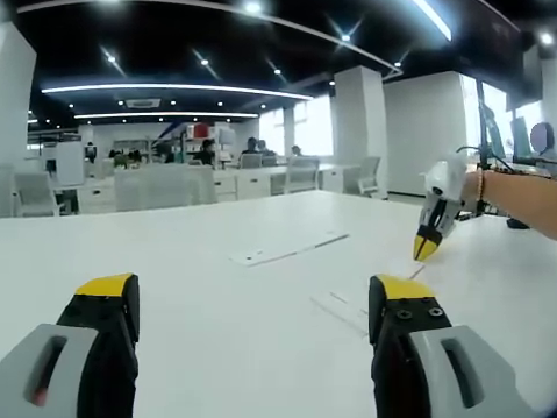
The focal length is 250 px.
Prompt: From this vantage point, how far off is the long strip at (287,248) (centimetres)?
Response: 61.9 centimetres.

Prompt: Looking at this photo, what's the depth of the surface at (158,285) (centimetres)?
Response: 39.8 centimetres.

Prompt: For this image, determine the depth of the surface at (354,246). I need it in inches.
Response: 24.1 inches.

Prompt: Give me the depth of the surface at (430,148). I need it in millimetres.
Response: 4406 millimetres.

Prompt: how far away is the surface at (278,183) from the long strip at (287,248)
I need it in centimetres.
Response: 243.2 centimetres.

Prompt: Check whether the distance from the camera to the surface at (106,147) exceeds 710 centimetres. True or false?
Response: False.

